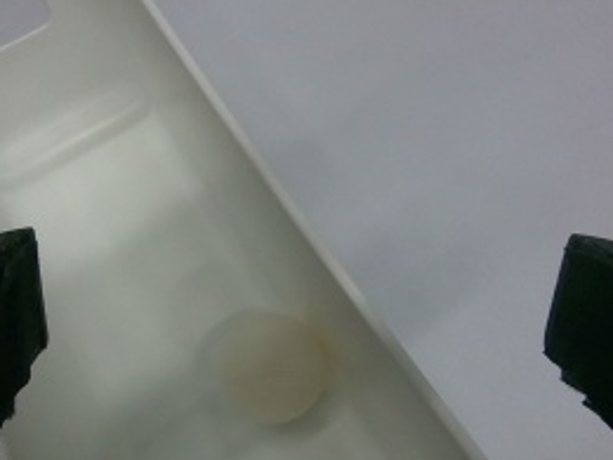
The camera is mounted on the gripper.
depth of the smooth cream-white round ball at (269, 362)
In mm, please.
213 millimetres.
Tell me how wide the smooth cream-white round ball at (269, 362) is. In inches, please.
1.8 inches.
